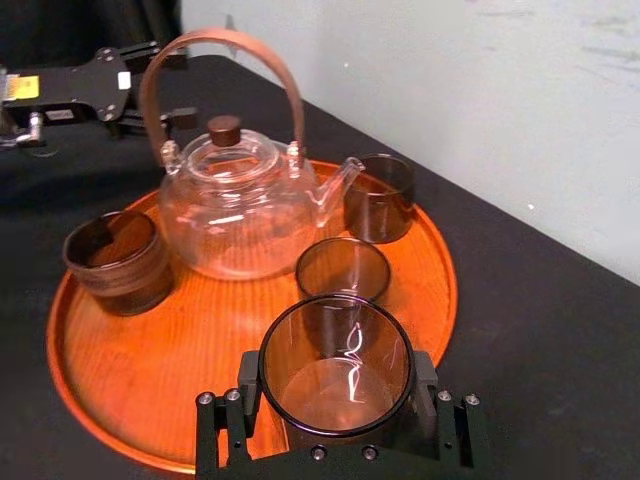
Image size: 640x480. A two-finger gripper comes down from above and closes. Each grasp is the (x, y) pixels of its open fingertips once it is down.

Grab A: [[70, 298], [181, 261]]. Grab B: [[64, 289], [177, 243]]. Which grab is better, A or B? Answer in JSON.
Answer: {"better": "A", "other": "blocked"}

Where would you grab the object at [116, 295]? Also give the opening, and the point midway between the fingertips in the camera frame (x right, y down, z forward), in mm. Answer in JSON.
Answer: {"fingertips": [[70, 292], [179, 255]], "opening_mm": 84, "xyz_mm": [-156, 22, 313]}

